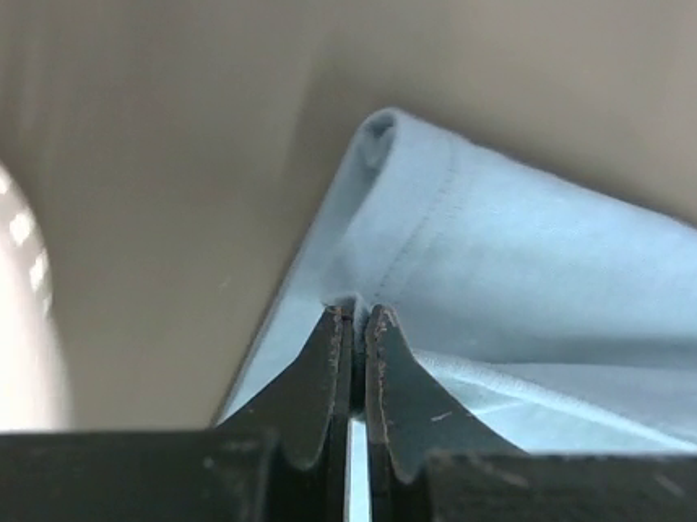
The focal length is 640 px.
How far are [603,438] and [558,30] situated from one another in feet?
0.424

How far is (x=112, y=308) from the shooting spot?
18.5 cm

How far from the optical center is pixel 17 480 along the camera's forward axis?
0.033m

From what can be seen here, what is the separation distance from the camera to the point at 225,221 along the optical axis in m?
0.182

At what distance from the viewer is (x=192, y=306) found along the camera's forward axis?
18.8 cm

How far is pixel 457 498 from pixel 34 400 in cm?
17.6

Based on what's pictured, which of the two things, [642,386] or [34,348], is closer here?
[34,348]

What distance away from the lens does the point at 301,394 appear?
0.094 m

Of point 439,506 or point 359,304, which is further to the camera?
point 359,304

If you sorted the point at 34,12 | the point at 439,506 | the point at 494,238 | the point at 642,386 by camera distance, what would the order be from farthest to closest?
1. the point at 642,386
2. the point at 494,238
3. the point at 34,12
4. the point at 439,506

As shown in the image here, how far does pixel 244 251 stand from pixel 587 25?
0.389 feet

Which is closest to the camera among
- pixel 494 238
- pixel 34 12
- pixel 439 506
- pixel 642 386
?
pixel 439 506

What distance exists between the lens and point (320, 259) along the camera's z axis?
18.5 centimetres

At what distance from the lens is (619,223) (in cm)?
18.6

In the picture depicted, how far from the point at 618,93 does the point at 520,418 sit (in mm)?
104

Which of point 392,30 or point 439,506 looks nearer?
point 439,506

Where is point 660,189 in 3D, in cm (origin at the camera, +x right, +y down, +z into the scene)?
(9.9, -2.3, 19.9)

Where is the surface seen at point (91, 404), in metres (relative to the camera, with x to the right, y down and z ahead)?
(-0.078, 0.043, 0.193)

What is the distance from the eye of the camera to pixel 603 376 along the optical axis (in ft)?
0.668

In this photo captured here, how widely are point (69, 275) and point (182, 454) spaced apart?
0.531ft

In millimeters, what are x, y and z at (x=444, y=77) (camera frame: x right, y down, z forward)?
(27, -52, 178)

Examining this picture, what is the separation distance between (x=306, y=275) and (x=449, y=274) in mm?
42

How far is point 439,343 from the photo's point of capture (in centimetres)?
19.4
